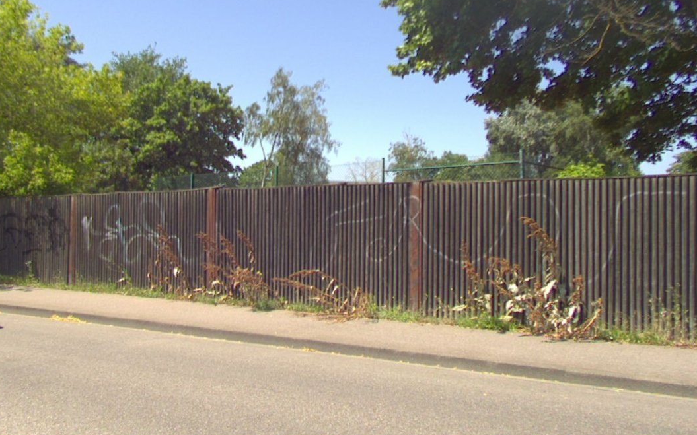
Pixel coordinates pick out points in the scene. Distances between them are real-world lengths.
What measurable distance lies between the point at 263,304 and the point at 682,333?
226 inches

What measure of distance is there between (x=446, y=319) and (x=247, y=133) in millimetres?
69909

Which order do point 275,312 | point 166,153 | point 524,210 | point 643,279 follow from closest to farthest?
1. point 643,279
2. point 524,210
3. point 275,312
4. point 166,153

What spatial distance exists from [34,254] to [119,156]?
41.3 meters

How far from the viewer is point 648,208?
9.12 meters

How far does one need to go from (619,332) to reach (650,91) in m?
9.33

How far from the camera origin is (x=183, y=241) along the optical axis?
41.0 feet

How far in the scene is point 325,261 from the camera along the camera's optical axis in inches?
436

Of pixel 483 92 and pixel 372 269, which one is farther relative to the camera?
pixel 483 92

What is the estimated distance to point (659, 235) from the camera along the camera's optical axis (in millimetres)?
9050

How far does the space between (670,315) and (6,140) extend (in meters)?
14.9

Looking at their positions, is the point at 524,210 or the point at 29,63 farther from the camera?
the point at 29,63

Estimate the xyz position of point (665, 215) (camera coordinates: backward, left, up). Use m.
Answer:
(-9.03, -3.88, 0.03)

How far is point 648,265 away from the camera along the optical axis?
359 inches

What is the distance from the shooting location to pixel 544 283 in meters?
9.62

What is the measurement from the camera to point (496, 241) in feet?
32.6

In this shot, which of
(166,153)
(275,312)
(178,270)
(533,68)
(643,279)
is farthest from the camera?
(166,153)

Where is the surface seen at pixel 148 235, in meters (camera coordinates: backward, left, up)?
(-12.89, 4.03, -0.37)

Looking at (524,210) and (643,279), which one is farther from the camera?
(524,210)

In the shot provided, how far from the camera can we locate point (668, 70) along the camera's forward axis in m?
17.0

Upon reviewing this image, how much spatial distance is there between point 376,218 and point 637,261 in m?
3.58

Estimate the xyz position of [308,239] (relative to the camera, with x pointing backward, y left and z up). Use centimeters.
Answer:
(-1125, 70, -36)

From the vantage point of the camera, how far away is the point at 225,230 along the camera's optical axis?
39.3 ft
